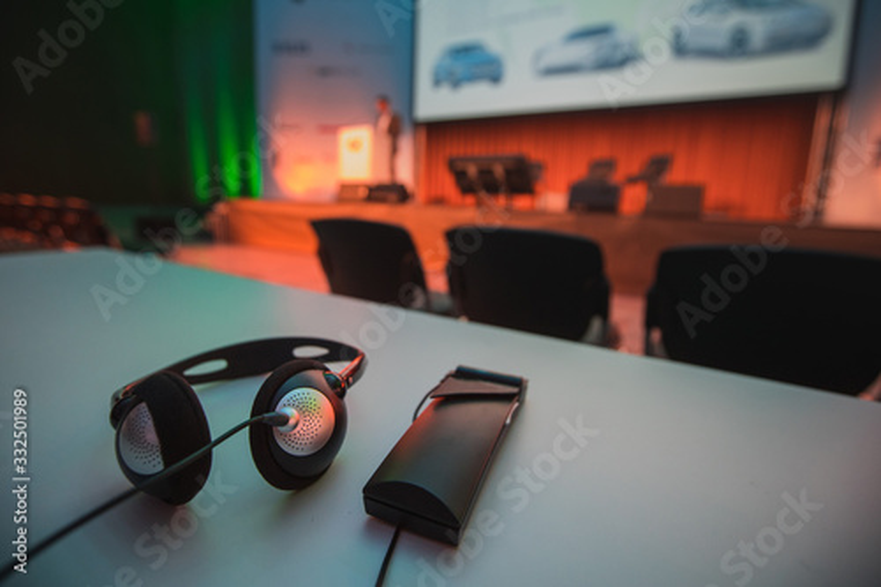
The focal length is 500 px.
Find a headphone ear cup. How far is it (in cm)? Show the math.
Location: (164, 436)
Edge pixels: (155, 374), (171, 503)
Apparent span = sqrt((171 - 155)**2 + (503 - 374)**2) = 130 px
Physical span ~ 7.0 cm
Distance = focal length * physical span / apparent span = 500 * 7.0 / 130 = 26.9 cm
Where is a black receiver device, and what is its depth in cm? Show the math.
Location: (446, 455)
Edge pixels: (399, 524), (499, 374)
Apparent span = sqrt((499 - 399)**2 + (524 - 374)**2) = 180 px
Physical span ~ 10.4 cm
Distance = focal length * physical span / apparent span = 500 * 10.4 / 180 = 28.9 cm
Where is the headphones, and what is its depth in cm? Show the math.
Location: (273, 448)
Edge pixels: (117, 441), (360, 376)
Apparent span = sqrt((360 - 117)**2 + (441 - 376)**2) = 252 px
Physical span ~ 14.3 cm
Distance = focal length * physical span / apparent span = 500 * 14.3 / 252 = 28.4 cm
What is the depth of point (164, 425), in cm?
27.0
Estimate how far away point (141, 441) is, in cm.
27.3
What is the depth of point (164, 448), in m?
0.268
